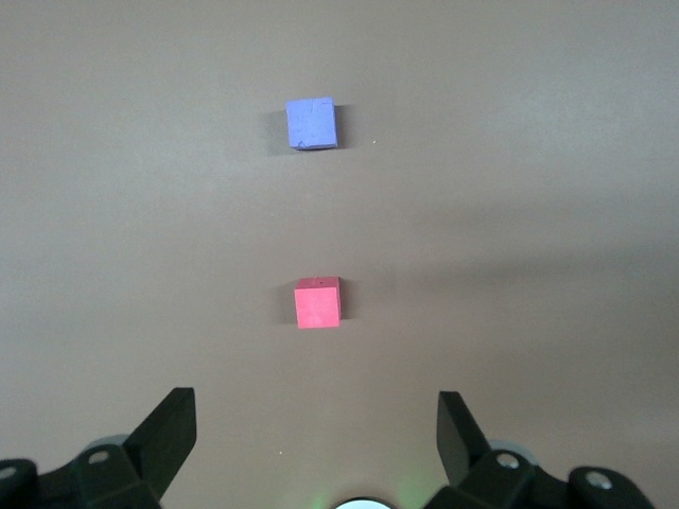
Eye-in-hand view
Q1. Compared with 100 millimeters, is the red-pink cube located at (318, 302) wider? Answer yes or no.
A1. no

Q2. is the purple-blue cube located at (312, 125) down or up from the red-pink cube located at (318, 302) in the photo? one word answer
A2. up

